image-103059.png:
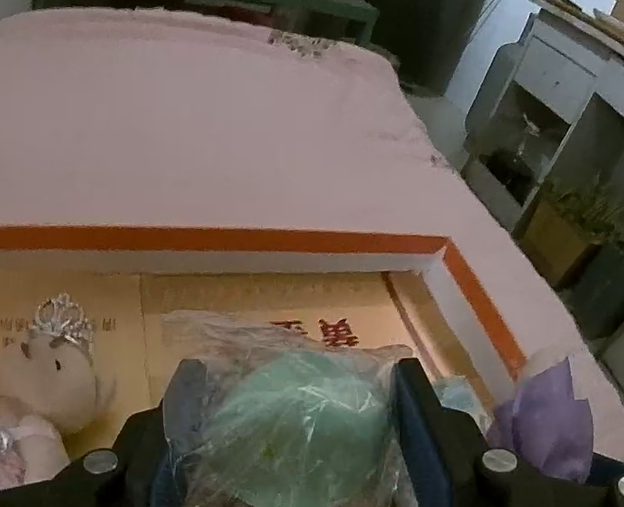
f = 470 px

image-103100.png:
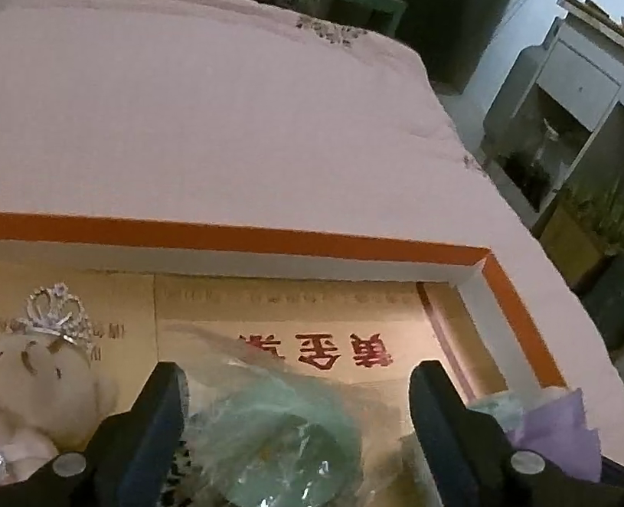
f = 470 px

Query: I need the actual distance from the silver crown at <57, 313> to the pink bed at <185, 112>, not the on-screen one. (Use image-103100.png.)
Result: 218 mm.
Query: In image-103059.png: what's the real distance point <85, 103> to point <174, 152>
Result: 104 mm.
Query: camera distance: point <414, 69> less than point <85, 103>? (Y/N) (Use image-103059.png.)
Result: N.
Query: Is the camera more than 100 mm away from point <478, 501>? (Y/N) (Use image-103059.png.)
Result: N.
